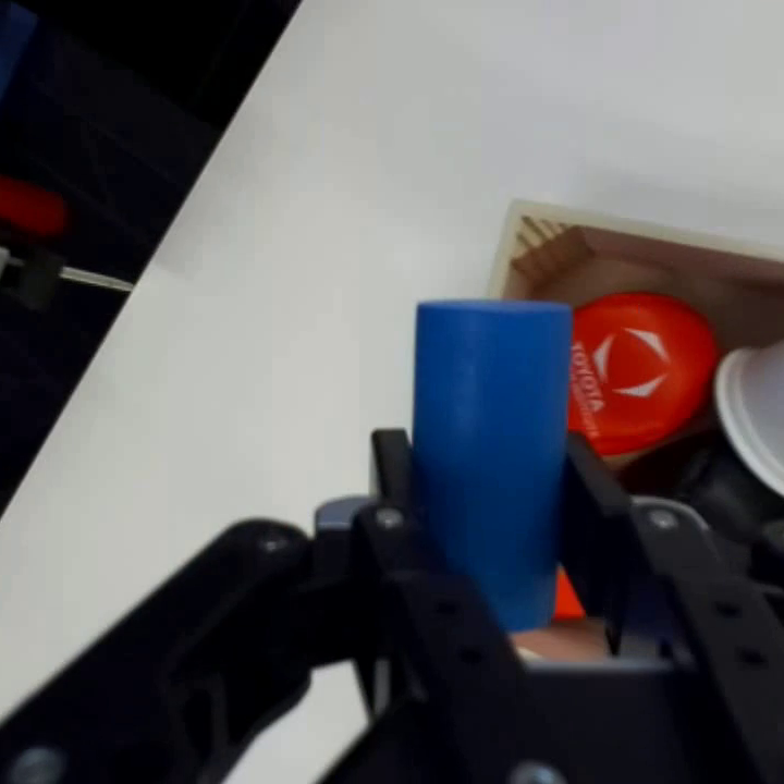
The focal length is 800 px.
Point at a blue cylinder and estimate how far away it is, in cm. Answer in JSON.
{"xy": [491, 344], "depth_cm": 14.5}
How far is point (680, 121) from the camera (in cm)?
27.7
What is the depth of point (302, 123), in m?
0.334
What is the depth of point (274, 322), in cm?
34.0
